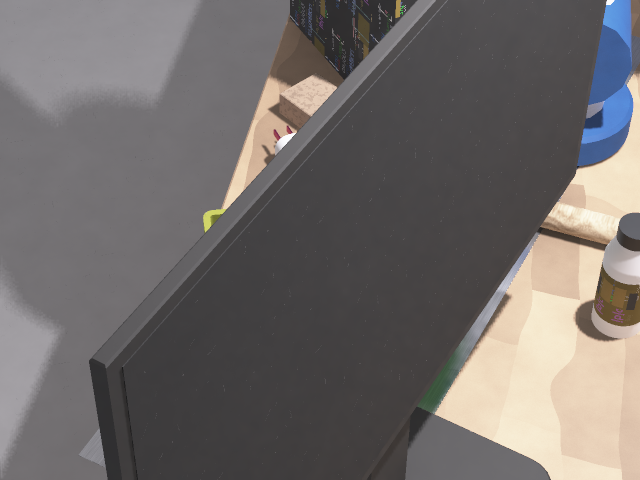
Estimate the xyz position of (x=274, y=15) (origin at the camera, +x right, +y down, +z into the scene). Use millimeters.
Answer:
(-78, -384, 2530)

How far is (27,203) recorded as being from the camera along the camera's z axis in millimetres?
2200

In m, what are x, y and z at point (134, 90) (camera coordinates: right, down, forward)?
(-0.300, -0.241, 2.386)

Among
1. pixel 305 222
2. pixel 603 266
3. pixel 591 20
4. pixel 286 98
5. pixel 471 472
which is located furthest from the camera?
pixel 286 98

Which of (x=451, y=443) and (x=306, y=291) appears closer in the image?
(x=306, y=291)

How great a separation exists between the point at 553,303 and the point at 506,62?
0.41 meters

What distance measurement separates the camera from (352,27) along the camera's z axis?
1.37 m

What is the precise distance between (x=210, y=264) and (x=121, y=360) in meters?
0.06

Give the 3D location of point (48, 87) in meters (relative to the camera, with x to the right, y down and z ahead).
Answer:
(-0.439, -0.247, 2.389)

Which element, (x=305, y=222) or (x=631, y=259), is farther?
(x=631, y=259)

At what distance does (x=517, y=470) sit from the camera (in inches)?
43.15

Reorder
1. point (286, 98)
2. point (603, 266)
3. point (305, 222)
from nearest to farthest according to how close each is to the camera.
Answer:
point (305, 222)
point (603, 266)
point (286, 98)

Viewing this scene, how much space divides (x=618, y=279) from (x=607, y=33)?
0.730 ft

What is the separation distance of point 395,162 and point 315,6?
70.2cm

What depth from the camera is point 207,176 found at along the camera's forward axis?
2245 mm

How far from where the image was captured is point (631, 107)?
4.444ft

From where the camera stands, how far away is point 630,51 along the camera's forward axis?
1259mm

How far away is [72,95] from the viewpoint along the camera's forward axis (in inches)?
93.54

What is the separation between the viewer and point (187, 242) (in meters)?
2.15

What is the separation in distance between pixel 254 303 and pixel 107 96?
1.76m

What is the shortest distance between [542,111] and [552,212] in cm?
30.7

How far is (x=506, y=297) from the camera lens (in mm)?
1233
